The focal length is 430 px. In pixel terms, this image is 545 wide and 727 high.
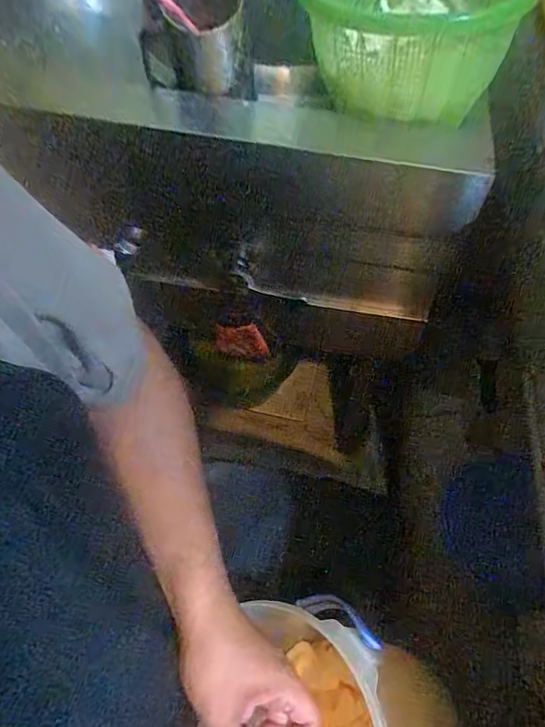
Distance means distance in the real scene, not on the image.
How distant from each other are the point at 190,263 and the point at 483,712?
0.705m

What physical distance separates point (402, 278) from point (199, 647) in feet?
1.582

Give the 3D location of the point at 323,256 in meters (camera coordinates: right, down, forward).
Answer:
(0.070, -0.132, 0.579)

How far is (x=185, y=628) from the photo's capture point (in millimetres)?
291

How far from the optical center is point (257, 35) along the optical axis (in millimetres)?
637

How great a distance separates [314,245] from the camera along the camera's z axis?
22.36 inches

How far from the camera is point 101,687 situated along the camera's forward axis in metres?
0.272

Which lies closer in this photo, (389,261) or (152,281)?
(389,261)

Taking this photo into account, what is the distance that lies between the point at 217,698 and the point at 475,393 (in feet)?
1.828

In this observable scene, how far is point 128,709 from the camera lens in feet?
0.903

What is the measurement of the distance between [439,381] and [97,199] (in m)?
0.539

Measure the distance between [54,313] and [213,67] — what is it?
358mm

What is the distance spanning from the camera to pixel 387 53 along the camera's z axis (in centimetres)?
42.5

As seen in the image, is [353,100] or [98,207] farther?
[98,207]

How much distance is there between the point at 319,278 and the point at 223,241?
0.437 feet

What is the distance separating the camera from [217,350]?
0.758m

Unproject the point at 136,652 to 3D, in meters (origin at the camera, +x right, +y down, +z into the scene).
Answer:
(-0.097, 0.209, 0.293)

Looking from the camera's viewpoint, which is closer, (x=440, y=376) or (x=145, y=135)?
(x=145, y=135)

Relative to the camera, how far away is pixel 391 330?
0.649 metres

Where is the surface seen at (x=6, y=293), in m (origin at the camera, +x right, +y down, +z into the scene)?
(-0.130, -0.032, 0.235)

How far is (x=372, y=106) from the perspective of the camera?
1.688 feet
